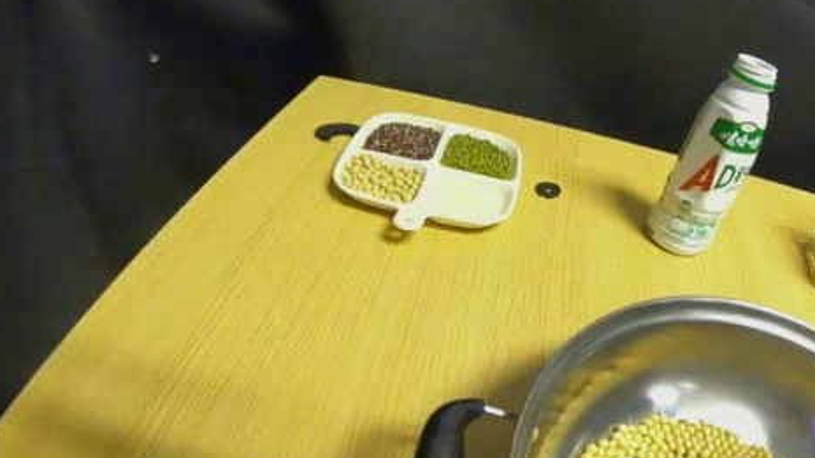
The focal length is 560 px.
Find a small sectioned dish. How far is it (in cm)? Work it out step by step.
Location: (459, 199)
Opposite edges: (340, 158), (517, 193)
Size in pixels = √((517 − 340)² + (193 − 158)²) = 180 px
Physical size ≈ 16.1 cm
Depth = focal length × physical size ÷ size in pixels = 560 × 16.1 ÷ 180 = 50.1 cm
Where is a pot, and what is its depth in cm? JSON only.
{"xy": [715, 360], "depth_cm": 31.2}
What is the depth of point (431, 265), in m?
0.419
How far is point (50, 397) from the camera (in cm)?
24.7
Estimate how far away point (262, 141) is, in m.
0.519
